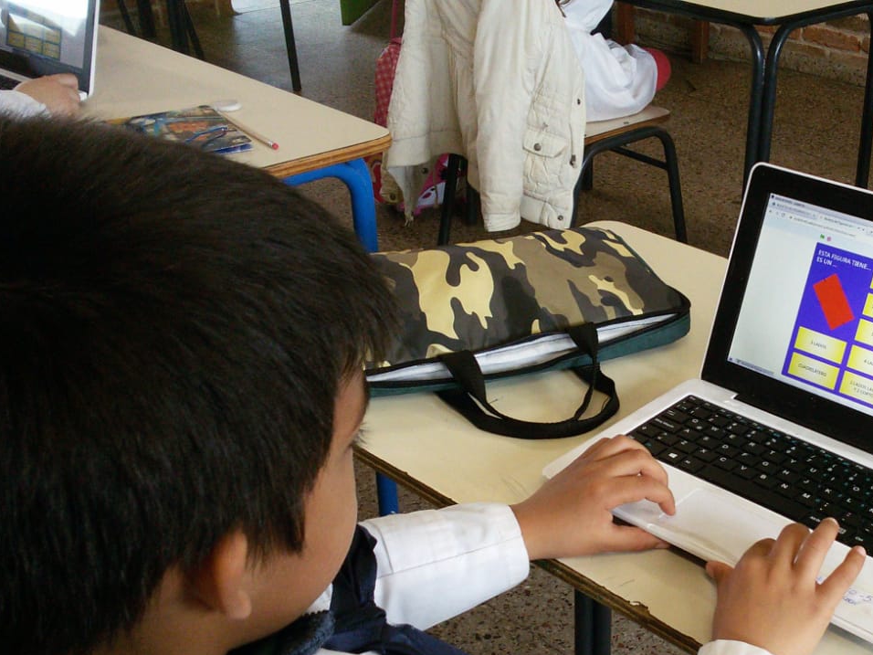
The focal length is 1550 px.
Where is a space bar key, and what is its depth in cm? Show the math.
Position in the image: (754, 493)
Edge pixels: (700, 470), (804, 515)
Span in the image = √((804 - 700)² + (515 - 470)²) = 113 px
Actual span ≈ 7.9 cm
Distance = focal length · actual span / span in the image = 1550 · 7.9 / 113 = 108.4 cm
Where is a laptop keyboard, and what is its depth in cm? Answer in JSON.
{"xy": [815, 488], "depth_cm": 108.3}
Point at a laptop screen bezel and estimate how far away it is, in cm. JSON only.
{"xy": [867, 425], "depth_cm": 111.8}
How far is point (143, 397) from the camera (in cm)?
72.6
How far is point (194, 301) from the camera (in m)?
0.741
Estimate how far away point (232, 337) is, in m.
0.751
